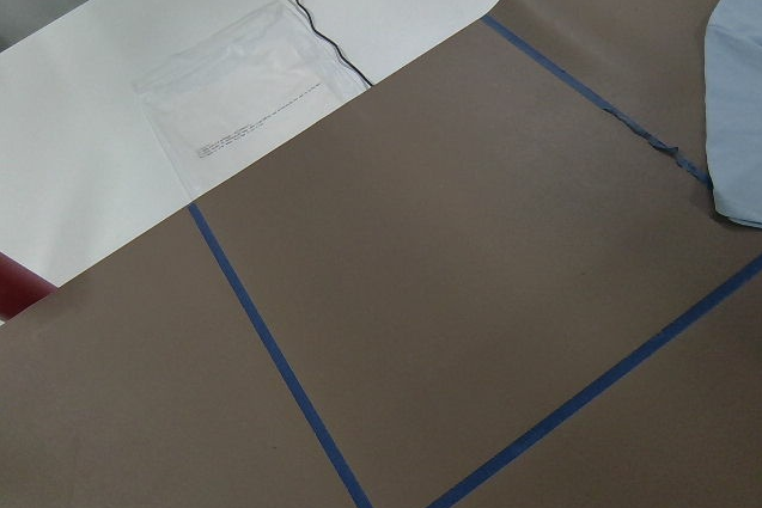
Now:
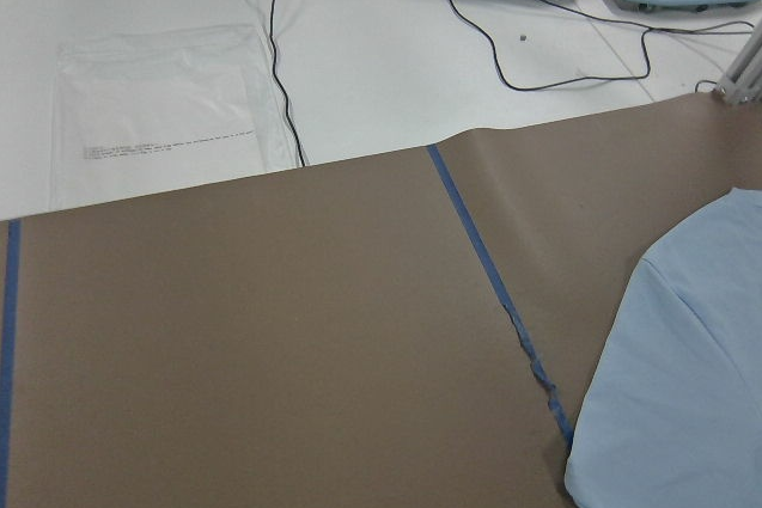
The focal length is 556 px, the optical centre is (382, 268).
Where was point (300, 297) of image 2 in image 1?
[437, 167]
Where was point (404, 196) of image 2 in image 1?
[482, 62]
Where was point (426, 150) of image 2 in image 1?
[481, 21]
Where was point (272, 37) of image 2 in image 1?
[299, 3]
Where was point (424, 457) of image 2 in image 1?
[593, 237]
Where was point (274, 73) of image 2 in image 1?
[315, 30]
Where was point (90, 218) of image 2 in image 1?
[246, 177]
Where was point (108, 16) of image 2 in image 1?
[158, 45]
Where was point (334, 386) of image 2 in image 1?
[497, 217]
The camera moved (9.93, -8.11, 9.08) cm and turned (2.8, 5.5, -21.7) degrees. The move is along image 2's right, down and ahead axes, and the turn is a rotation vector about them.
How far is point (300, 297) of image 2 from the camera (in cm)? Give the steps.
Same point in image 1: (437, 167)
Lens distortion: small
With the camera's turn undone = (437, 167) rotated by (-2.8, -5.5, 21.7) degrees = (412, 212)
Parallax in x = 412 - 300 = 112 px
Pixels from centre = 412 - 382 = 30 px
Depth = (focal length · move right - pixels from centre · move ahead) / parallax = (556 · 9.93 - 30 · 9.08) / 112 = (5521.08 - 272.4) / 112 = 5248.68 / 112 = 46.9 cm
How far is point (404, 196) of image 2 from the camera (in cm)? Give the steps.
Same point in image 1: (482, 62)
Lens distortion: small
With the camera's turn undone = (482, 62) rotated by (-2.8, -5.5, 21.7) degrees = (489, 135)
Parallax in x = 489 - 404 = 85 px
Pixels from centre = 489 - 382 = 107 px
Depth = (focal length · move right - pixels from centre · move ahead) / parallax = (556 · 9.93 - 107 · 9.08) / 85 = (5521.08 - 971.56) / 85 = 4549.52 / 85 = 53.5 cm
